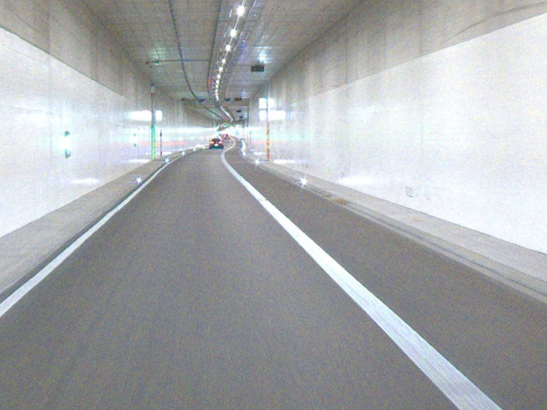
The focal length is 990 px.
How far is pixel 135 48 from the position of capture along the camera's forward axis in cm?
4043

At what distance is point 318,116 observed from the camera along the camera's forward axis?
37.2m

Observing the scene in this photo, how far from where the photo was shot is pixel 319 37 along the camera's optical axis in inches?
1431

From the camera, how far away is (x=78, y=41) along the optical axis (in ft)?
80.3

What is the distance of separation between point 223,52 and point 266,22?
1057 cm

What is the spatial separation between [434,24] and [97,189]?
468 inches

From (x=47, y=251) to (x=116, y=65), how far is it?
23840mm

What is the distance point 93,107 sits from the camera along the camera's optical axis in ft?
90.9

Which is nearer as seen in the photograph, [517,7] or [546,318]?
[546,318]

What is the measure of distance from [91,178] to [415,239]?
45.4 ft

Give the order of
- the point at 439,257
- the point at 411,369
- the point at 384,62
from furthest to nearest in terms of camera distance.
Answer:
the point at 384,62 → the point at 439,257 → the point at 411,369

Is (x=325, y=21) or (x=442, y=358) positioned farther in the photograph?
(x=325, y=21)

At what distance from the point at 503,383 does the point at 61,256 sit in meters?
7.38

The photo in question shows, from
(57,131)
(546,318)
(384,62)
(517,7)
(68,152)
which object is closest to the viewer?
(546,318)

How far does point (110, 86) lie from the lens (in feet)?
110

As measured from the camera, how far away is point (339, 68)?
104ft

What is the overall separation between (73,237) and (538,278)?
6.91 m

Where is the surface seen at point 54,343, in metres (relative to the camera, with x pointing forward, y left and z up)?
(7.32, 1.62, -0.97)

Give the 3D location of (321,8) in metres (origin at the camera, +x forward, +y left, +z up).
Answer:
(28.38, -1.36, 5.42)

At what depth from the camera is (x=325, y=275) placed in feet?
36.4

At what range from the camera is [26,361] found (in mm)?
6657

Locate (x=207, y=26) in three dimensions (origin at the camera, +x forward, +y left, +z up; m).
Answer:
(32.81, 2.21, 5.70)

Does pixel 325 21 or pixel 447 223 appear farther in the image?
pixel 325 21
